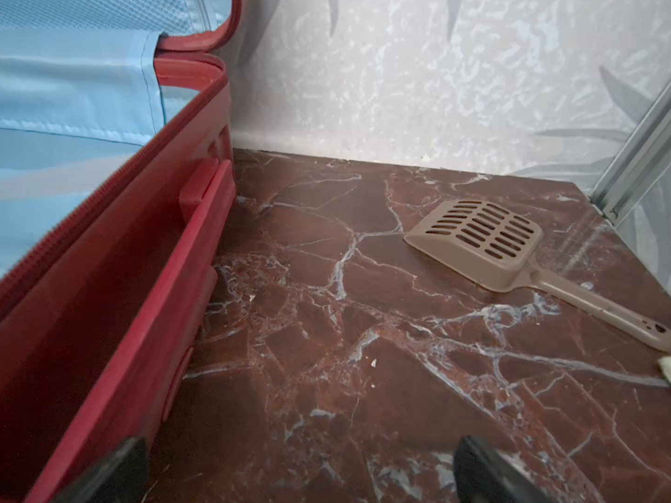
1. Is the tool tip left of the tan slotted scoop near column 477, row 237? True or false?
true
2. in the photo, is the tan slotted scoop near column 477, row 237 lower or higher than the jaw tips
The tan slotted scoop near column 477, row 237 is higher in the photo.
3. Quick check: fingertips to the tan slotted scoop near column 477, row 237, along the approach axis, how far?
That'd be 192 millimeters.
